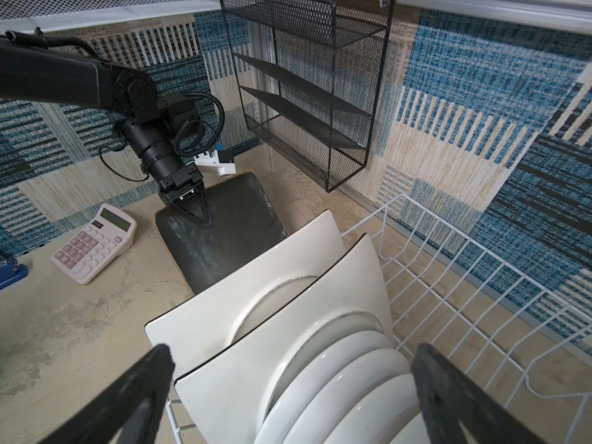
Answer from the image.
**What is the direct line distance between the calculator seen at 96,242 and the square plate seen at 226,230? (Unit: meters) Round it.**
0.29 meters

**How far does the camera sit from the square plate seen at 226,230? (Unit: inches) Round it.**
18 inches

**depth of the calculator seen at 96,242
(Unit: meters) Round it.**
0.51 meters

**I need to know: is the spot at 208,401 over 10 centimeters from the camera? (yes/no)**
yes

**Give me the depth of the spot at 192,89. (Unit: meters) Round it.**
0.64 meters

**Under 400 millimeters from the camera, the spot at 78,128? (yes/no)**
no

